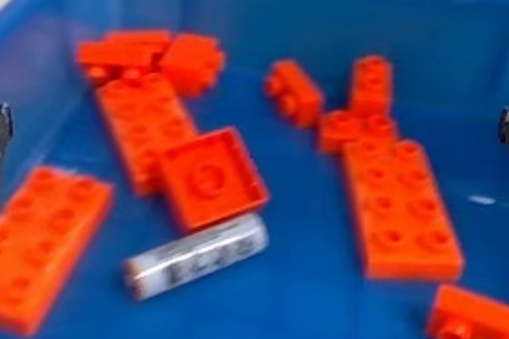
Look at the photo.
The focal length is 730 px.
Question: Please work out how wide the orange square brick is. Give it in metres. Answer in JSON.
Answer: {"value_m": 0.032}

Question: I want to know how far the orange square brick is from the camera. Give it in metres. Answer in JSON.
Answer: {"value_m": 0.253}

